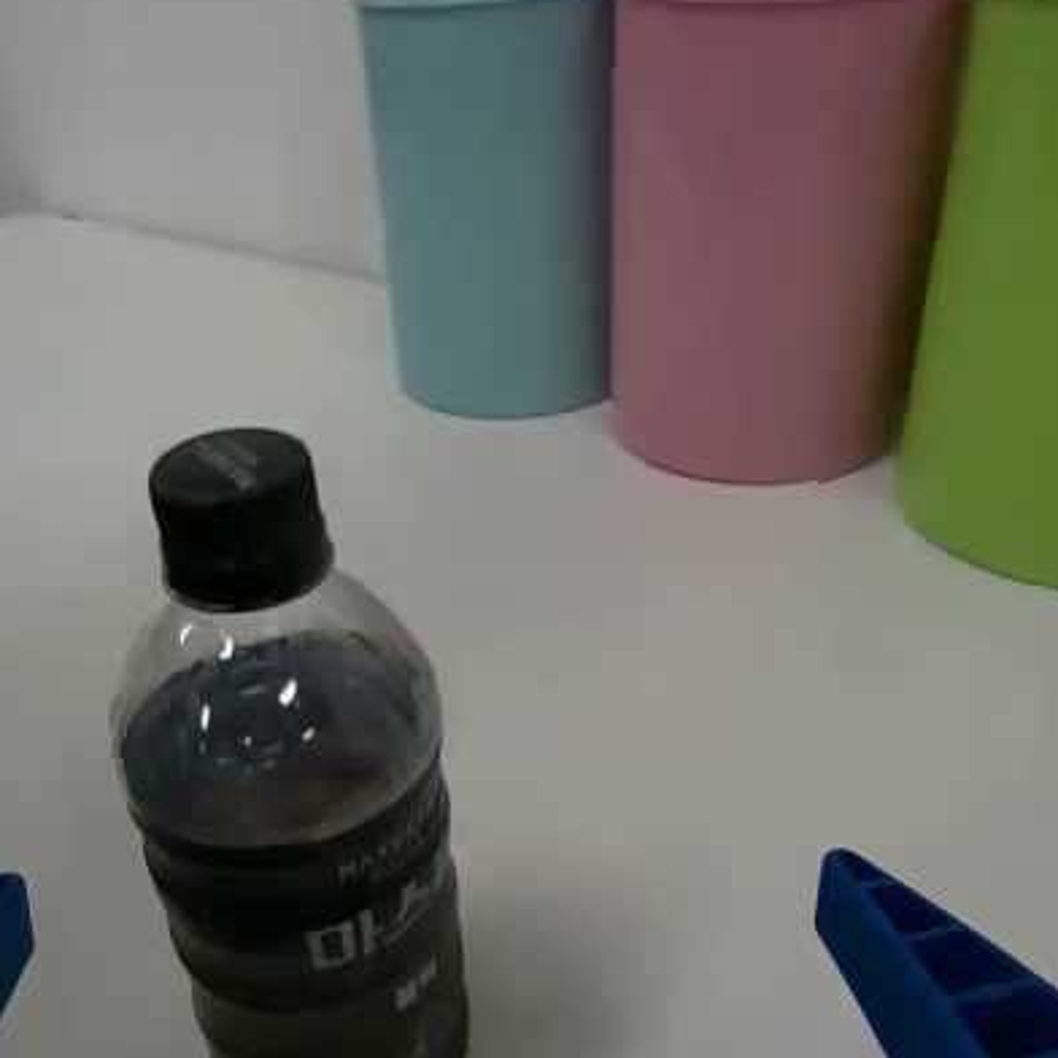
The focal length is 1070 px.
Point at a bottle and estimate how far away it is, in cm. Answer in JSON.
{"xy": [303, 805], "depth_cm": 20.0}
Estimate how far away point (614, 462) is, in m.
0.58
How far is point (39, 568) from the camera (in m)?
0.53
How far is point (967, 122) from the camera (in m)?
0.42
